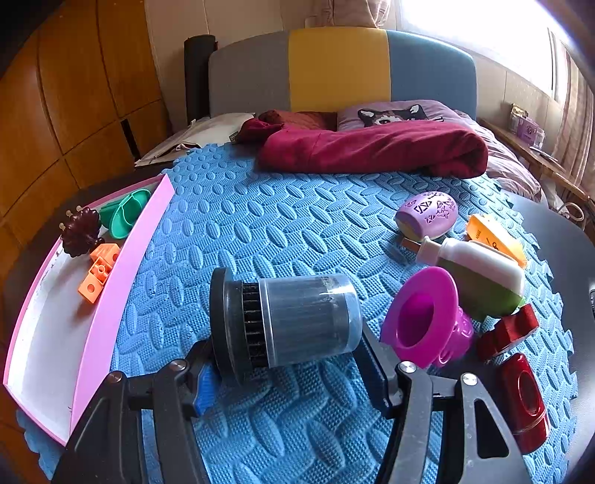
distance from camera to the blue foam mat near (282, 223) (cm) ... 19.8
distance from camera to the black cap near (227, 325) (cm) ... 8.2
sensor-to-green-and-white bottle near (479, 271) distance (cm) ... 9.3
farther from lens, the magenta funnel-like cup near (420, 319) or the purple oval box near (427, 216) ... purple oval box
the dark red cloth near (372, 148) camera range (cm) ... 23.5
